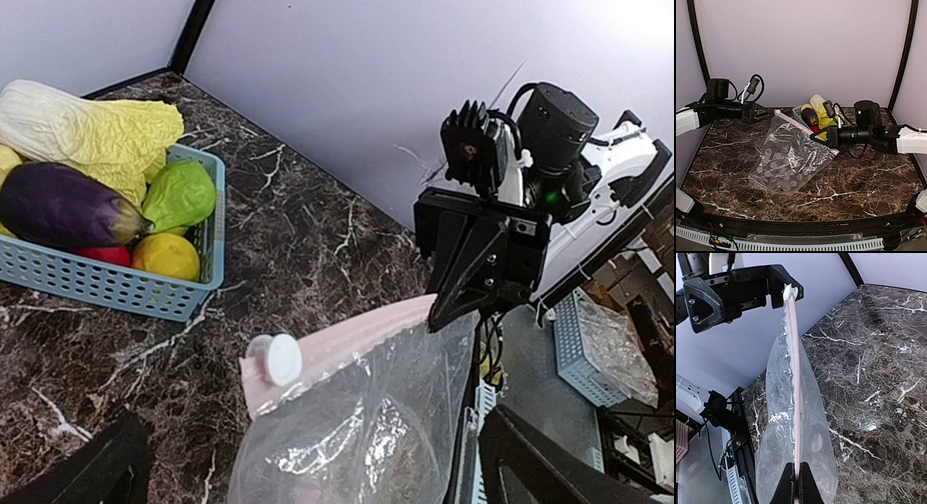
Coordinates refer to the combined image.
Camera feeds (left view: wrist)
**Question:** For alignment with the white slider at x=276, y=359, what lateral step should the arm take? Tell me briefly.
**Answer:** 1.1 cm to the left or so.

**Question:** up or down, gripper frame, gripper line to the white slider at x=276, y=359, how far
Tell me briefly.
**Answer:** Shift 1.1 cm up to line up.

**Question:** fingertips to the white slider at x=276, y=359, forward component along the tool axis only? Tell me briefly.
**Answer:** That'd be 1.9 cm.

